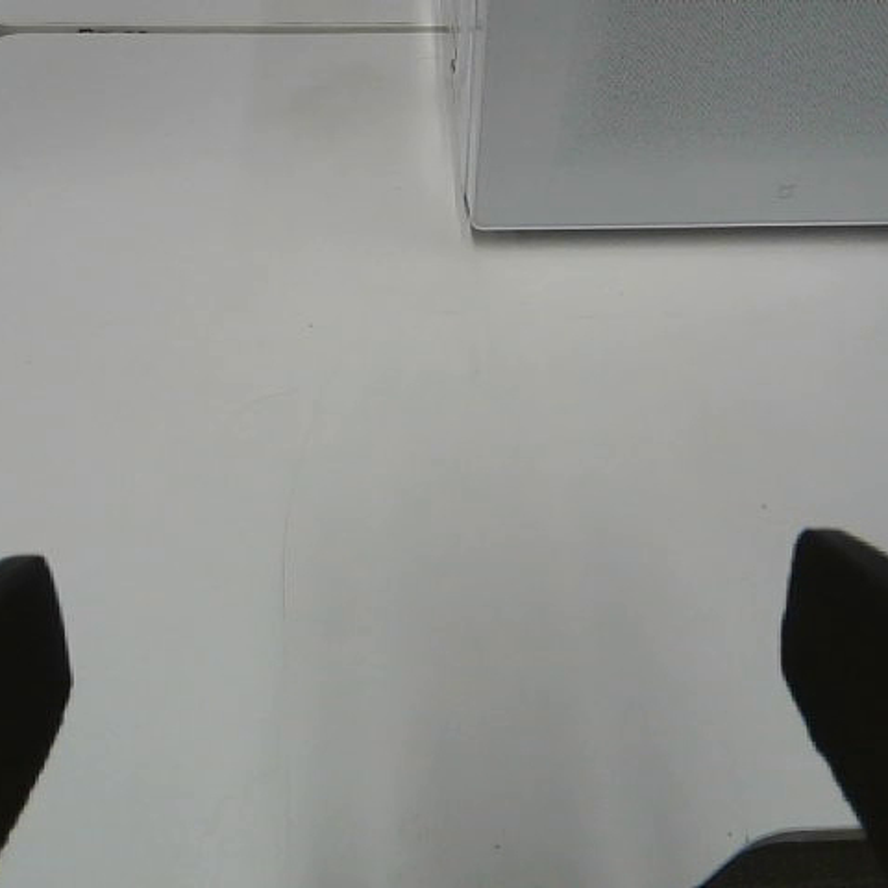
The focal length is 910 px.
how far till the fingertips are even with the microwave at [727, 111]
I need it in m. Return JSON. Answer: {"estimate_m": 0.405}
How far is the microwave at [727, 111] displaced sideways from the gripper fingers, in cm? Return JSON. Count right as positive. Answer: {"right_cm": 16.4}
